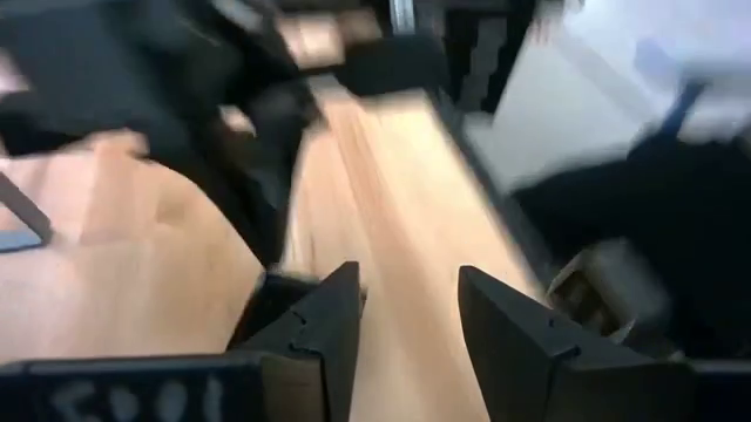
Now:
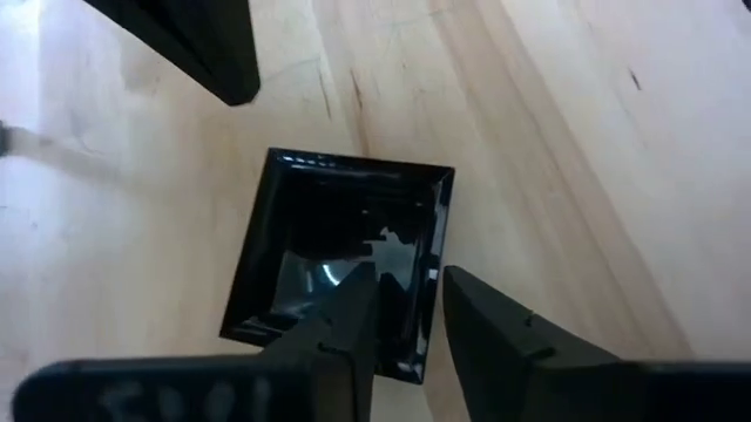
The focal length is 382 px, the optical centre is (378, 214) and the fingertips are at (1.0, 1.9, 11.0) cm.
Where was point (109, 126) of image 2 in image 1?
[136, 242]
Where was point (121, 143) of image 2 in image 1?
[144, 256]
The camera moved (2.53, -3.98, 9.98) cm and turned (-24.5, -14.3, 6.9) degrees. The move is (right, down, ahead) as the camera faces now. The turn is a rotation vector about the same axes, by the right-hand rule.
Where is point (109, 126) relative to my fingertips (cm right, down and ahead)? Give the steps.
Match in image 1: (136, 242)
Lens distortion: small
Corrected for the turn = (136, 242) rotated by (24.5, 14.3, -6.9) degrees = (242, 101)
Parallax in x = 242 - 109 = 133 px
Pixels from centre = 242 - 378 = -136 px
Depth = (focal length * move right - pixels from centre * move ahead) / parallax = (382 * 2.53 - (-136) * 9.98) / 133 = (966.46 - (-1357.28)) / 133 = 2323.74 / 133 = 17.5 cm
Right of the camera ≈ -12.5 cm
Down from the camera ≈ -4.1 cm
Offset = (right, down, depth) - fingertips = (-12.5, -4.1, 17.5) - (1.0, 1.9, 11.0) = (-13.5, -6.0, 6.5) cm
Would the fingertips close on that exact spot? no
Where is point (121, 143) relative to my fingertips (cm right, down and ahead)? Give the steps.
Match in image 1: (144, 256)
Lens distortion: small
Corrected for the turn = (144, 256) rotated by (24.5, 14.3, -6.9) degrees = (252, 113)
Parallax in x = 252 - 121 = 131 px
Pixels from centre = 252 - 378 = -126 px
Depth = (focal length * move right - pixels from centre * move ahead) / parallax = (382 * 2.53 - (-126) * 9.98) / 131 = (966.46 - (-1257.48)) / 131 = 2223.94 / 131 = 17.0 cm
Right of the camera ≈ -11.6 cm
Down from the camera ≈ -3.2 cm
Offset = (right, down, depth) - fingertips = (-11.6, -3.2, 17.0) - (1.0, 1.9, 11.0) = (-12.6, -5.1, 6.0) cm
Would the fingertips close on that exact spot? no
